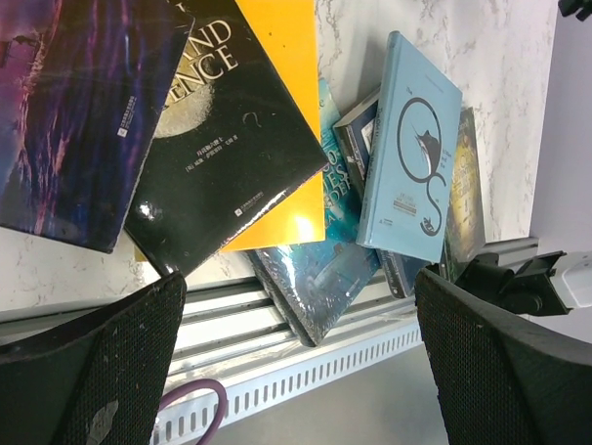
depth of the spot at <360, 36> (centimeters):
41.1
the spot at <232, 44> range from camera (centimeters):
26.4
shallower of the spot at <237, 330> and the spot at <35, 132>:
spot at <35, 132>
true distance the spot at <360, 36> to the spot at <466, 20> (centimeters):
22.5
